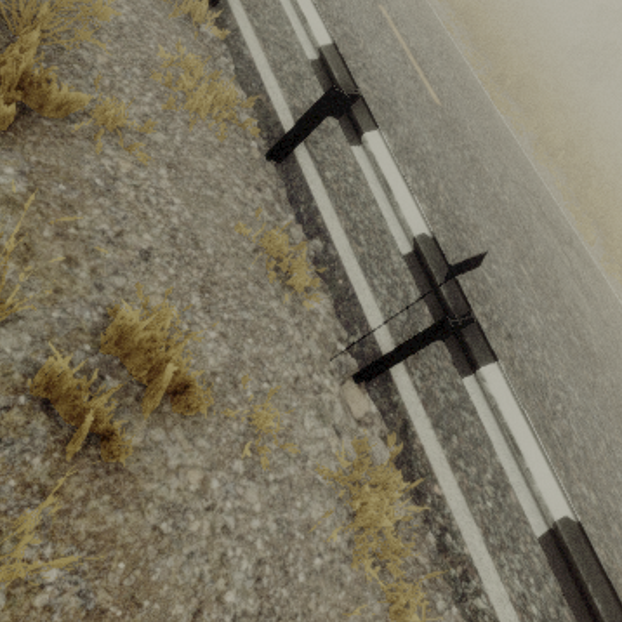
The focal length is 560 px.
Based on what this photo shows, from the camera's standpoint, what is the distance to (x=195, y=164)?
4.15 meters

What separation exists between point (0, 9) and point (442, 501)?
172 inches

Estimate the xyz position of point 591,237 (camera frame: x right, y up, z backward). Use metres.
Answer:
(6.10, 1.60, -11.27)

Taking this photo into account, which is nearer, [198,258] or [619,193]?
[198,258]

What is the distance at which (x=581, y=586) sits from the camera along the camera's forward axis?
3.26 meters

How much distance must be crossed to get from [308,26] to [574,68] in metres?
29.1

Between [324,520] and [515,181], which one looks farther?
[515,181]

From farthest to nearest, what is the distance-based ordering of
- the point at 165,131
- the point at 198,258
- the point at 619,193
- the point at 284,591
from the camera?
1. the point at 619,193
2. the point at 165,131
3. the point at 198,258
4. the point at 284,591

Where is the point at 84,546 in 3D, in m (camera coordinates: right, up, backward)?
(-0.90, -0.93, -2.58)

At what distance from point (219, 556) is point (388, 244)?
2959mm

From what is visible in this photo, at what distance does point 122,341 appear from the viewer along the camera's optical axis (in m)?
2.97

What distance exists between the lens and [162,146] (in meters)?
4.01

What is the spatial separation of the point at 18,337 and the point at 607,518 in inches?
192

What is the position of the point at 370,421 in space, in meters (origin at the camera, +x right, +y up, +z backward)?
(0.44, -0.73, -3.96)

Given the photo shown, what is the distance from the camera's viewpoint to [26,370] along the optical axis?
2.75 m

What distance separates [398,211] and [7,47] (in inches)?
104

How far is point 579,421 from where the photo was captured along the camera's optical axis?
557cm

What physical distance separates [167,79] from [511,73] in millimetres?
11470

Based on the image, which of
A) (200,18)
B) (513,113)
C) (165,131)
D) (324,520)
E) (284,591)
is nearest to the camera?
(284,591)

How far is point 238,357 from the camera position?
355 cm

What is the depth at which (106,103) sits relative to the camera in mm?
3650

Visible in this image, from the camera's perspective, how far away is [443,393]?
4.43m

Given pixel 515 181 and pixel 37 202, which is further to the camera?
pixel 515 181
